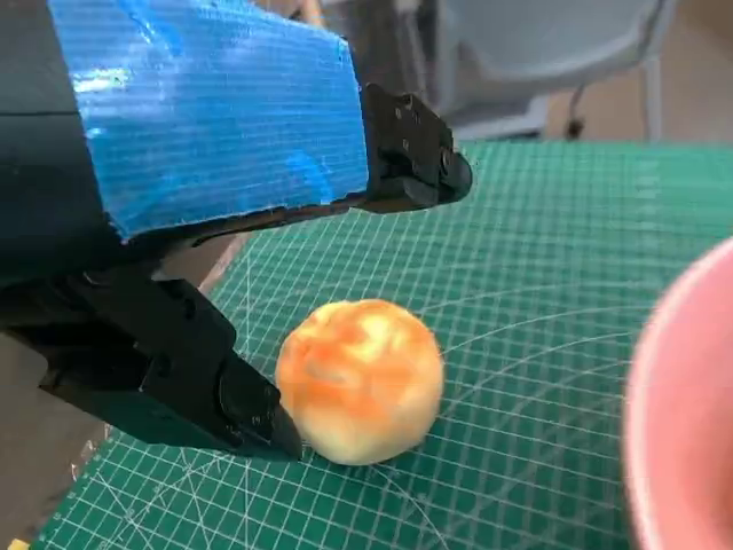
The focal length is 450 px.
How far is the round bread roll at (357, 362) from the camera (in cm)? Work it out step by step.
Physical size ≈ 7.5 cm
Edge pixels: (343, 301), (380, 461)
Size in the image = sqrt((380 - 343)^2 + (461 - 301)^2) = 164 px
Distance from the camera = focal length * physical size / size in the image = 450 * 7.5 / 164 = 20.6 cm
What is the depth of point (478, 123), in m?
0.939
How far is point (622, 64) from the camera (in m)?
0.808
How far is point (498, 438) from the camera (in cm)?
20.4
